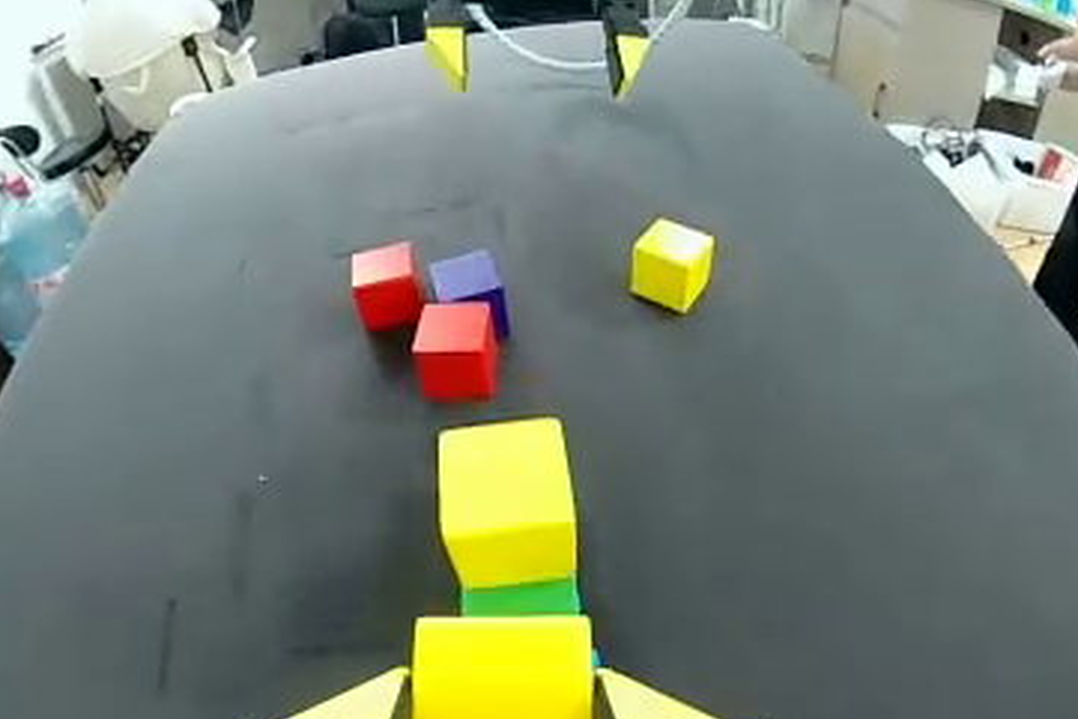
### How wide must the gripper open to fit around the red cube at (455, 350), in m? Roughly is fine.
Around 0.03 m

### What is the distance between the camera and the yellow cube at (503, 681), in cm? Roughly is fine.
Around 10 cm

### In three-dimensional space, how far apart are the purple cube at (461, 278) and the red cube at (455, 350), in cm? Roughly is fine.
Around 5 cm

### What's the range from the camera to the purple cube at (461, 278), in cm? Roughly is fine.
Around 28 cm

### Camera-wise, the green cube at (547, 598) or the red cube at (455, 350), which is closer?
The green cube

